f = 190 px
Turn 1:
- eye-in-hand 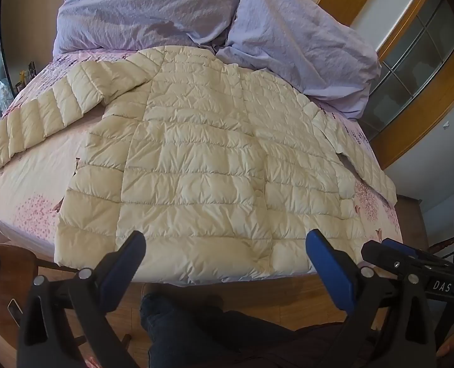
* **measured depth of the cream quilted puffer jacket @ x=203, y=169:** 26.5 centimetres
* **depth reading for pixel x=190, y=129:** 28.5 centimetres
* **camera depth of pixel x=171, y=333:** 33.8 centimetres
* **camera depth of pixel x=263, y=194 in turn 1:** 28.9 centimetres
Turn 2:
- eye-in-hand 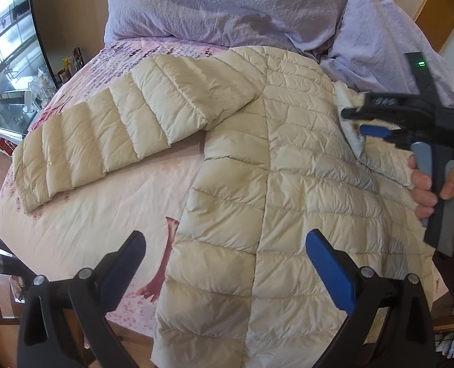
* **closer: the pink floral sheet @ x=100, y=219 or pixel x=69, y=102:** The pink floral sheet @ x=100, y=219
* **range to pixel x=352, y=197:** 20.7 centimetres
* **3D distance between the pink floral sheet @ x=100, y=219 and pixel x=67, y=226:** 5.3 centimetres
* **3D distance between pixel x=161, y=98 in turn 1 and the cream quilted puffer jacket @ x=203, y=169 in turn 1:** 17.3 centimetres
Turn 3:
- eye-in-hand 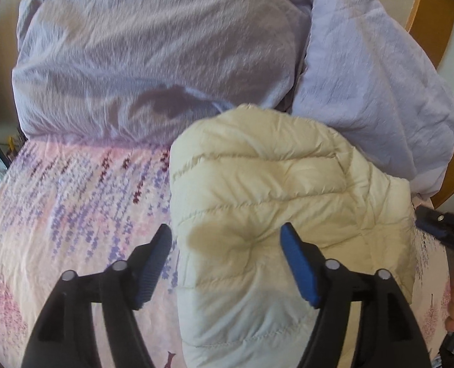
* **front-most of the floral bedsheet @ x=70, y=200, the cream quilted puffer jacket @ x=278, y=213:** The cream quilted puffer jacket
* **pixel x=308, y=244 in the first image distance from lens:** 10.6 centimetres
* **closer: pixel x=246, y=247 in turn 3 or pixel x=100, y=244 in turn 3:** Pixel x=246, y=247 in turn 3
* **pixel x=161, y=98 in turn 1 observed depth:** 32.0 centimetres
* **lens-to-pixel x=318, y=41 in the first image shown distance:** 40.4 centimetres
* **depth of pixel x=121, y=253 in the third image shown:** 19.3 centimetres
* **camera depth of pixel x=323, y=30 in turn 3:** 17.5 centimetres
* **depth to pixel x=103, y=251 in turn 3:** 18.8 centimetres
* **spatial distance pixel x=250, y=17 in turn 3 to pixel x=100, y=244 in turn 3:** 32.6 centimetres
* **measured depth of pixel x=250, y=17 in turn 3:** 16.5 centimetres
